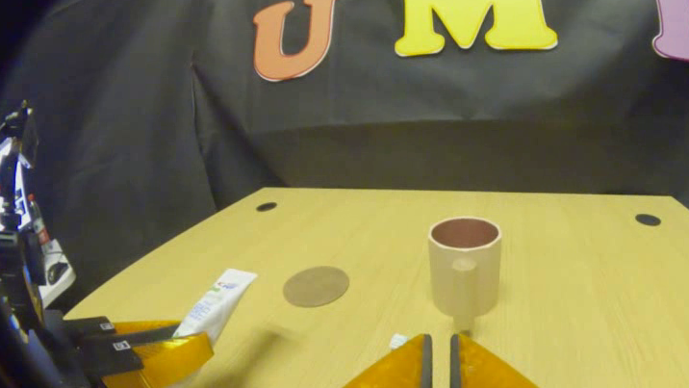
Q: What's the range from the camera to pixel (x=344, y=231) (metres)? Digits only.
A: 0.543
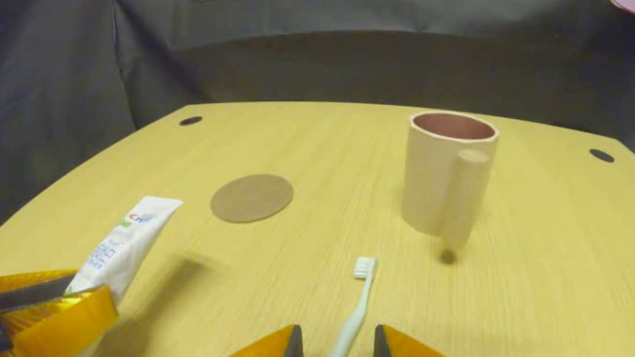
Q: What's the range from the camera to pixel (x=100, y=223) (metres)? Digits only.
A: 0.301
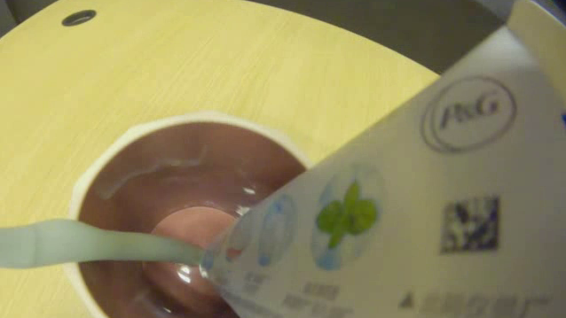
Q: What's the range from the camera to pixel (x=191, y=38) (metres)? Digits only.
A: 0.297
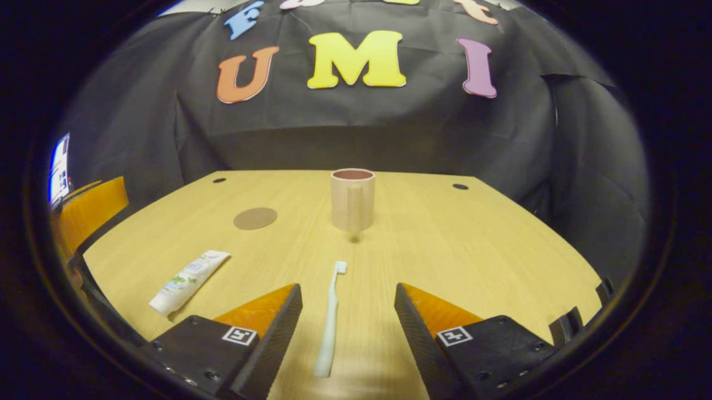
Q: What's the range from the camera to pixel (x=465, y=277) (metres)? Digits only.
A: 0.221
